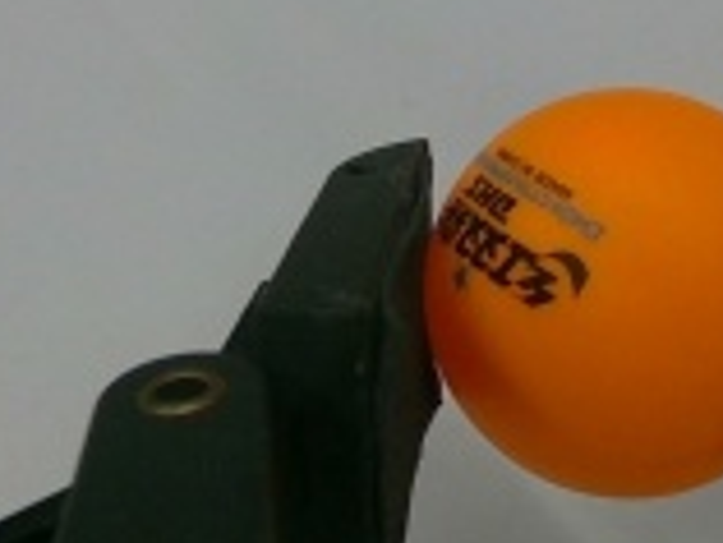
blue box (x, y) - can't see any blue box
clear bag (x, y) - no clear bag in this image
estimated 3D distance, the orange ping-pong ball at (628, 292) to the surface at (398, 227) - 2.1 cm
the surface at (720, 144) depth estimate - 8.5 cm
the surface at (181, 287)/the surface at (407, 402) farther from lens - the surface at (181, 287)
